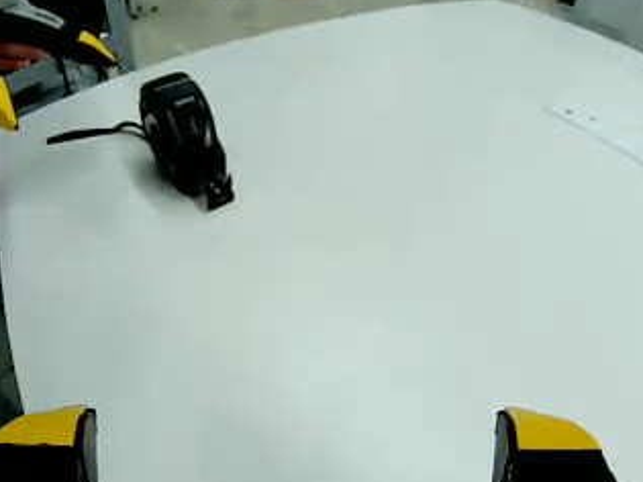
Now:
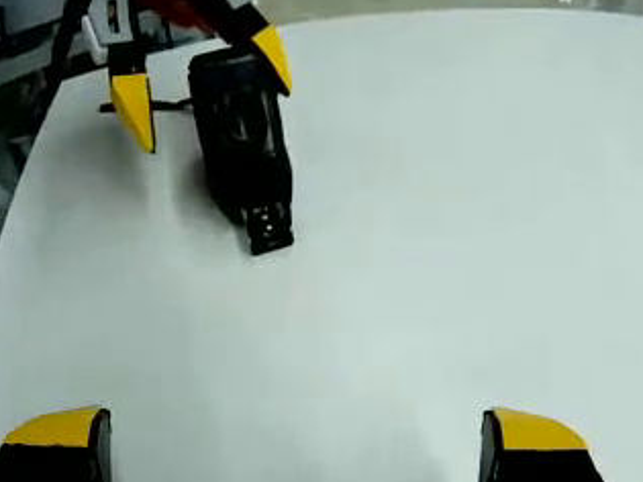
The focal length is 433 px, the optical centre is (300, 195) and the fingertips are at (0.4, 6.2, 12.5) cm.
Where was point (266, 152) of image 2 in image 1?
[206, 142]
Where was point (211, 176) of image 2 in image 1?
[169, 166]
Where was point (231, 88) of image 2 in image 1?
[180, 100]
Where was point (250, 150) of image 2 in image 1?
[197, 141]
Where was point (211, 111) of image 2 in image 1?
[170, 115]
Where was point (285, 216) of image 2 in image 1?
[226, 181]
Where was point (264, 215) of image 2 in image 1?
[211, 183]
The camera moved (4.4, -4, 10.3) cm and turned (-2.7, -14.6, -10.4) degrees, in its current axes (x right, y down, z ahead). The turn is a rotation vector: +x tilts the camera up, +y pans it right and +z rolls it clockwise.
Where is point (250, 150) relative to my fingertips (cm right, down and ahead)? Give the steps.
Match in image 1: (197, 141)
Lens distortion: small
Corrected for the turn = (197, 141) rotated by (2.7, 14.6, 10.4) degrees = (321, 114)
Shift in x = 321 − 250 = 71 px
Pixels from centre = 321 − 300 = 21 px
Depth = (focal length × move right − pixels from centre × move ahead) ÷ shift = (433 × 4.4 − 21 × 10.3) ÷ 71 = (1905.2 − 216.3) ÷ 71 = 1688.9 ÷ 71 = 23.8 cm
Right of the camera = (x − centre x) × depth ÷ focal length = (250 − 300) × 23.8 ÷ 433 = -2.7 cm
Down from the camera = (y − centre y) × depth ÷ focal length = (150 − 195) × 23.8 ÷ 433 = -2.5 cm
Offset = (right, down, depth) − fingertips = (-2.7, -2.5, 23.8) − (0.4, 6.2, 12.5) = (-3.1, -8.7, 11.3) cm
Between the fingers? no
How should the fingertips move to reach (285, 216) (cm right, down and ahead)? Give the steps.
Match in image 1: (226, 181)
Lens distortion: small
Corrected for the turn = (226, 181) rotated by (2.7, 14.6, 10.4) degrees = (342, 158)
Shift in y = 158 − 216 = -58 px
Pixels from centre = 158 − 195 = -37 px
Depth = (focal length × move down − pixels from centre × move ahead) ÷ shift = (433 × (-4) − (-37) × 10.3) ÷ (-58) = (-1732 − (-381.1)) ÷ (-58) = -1350.9 ÷ (-58) = 23.3 cm
Right of the camera = (x − centre x) × depth ÷ focal length = (285 − 300) × 23.3 ÷ 433 = -0.8 cm
Down from the camera = (y − centre y) × depth ÷ focal length = (216 − 195) × 23.3 ÷ 433 = 1.1 cm
Offset = (right, down, depth) − fingertips = (-0.8, 1.1, 23.3) − (0.4, 6.2, 12.5) = (-1.2, -5.1, 10.8) cm
Between the fingers? no
